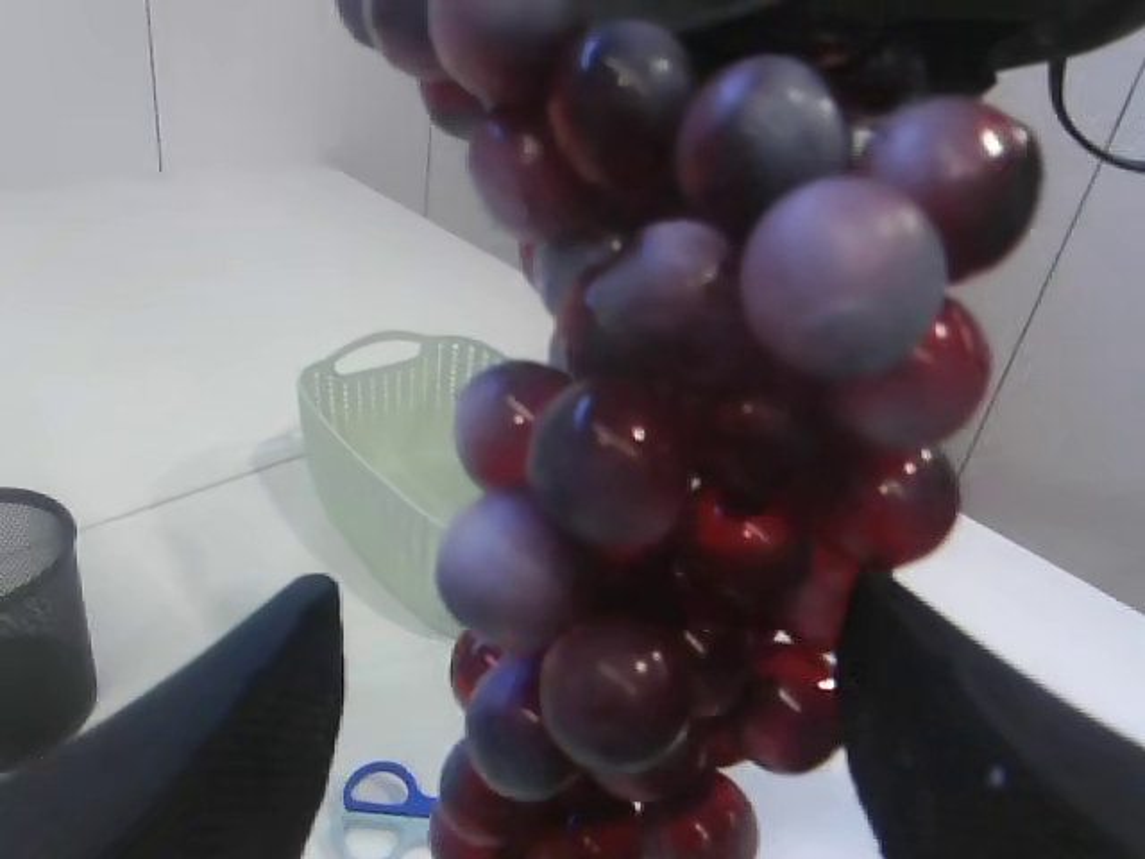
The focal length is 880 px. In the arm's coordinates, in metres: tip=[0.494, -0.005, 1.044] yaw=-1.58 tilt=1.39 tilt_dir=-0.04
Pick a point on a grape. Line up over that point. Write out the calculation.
Grape: pixel (845, 267)
Where the gripper would land: (592, 660)
Error right in the image: about 0.017 m
Error up in the image: about 0.005 m
Image right, in the arm's axes = (cos(yaw), sin(yaw)) = (cos(-1.58), sin(-1.58)) = (-0.009, -1.000)
Image up, in the arm's axes = (-sin(yaw), cos(yaw)) = (1.000, -0.009)
Move = error right * image right + error up * image up = 0.017 * (-0.009, -1.000) + 0.005 * (1.000, -0.009) = (0.005, -0.017) m
New position = tip + move = (0.494, -0.005) + (0.005, -0.017) = (0.499, -0.022) m
Length of the move = sqrt(0.005^2 + (-0.017)^2) = 0.018 m
Already lined up (within 0.02 m)? 0.018 < 0.02, so yes
